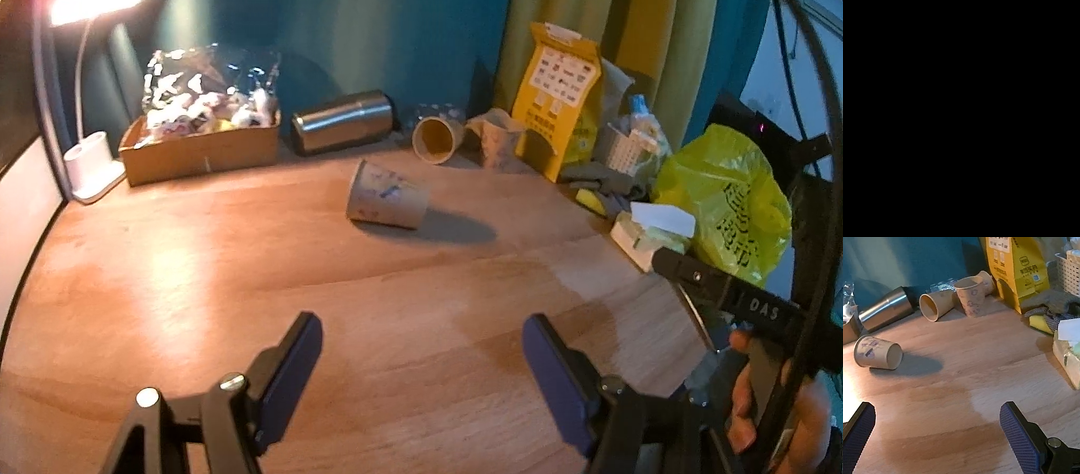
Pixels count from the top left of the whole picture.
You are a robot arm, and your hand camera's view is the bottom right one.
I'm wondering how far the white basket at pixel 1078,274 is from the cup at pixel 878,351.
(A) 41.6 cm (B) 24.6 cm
A
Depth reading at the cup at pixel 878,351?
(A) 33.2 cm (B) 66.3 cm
A
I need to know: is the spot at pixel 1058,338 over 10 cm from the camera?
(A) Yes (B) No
A
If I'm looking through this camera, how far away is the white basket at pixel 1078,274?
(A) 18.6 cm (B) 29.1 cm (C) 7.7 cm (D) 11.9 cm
B
